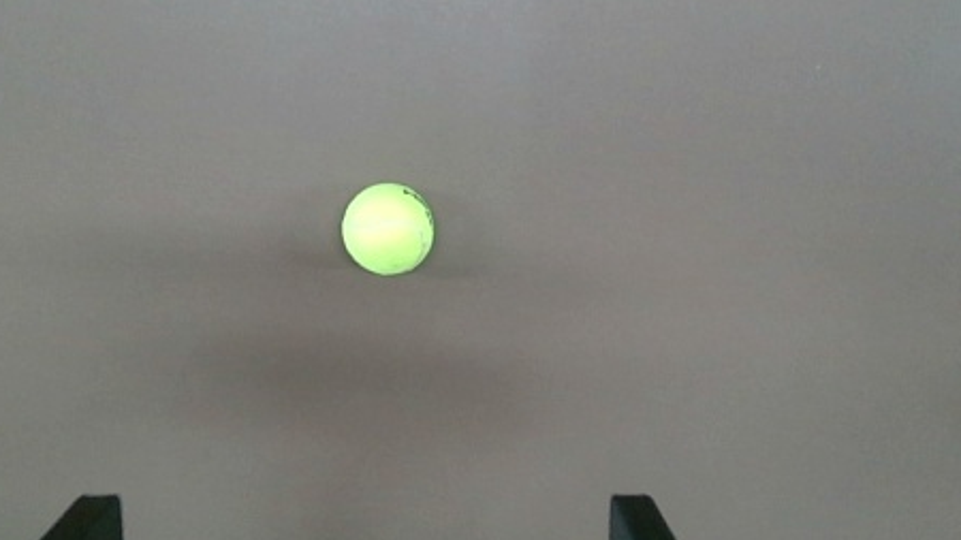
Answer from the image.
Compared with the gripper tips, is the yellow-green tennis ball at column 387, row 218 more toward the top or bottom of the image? top
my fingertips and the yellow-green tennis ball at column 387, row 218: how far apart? around 0.420 m
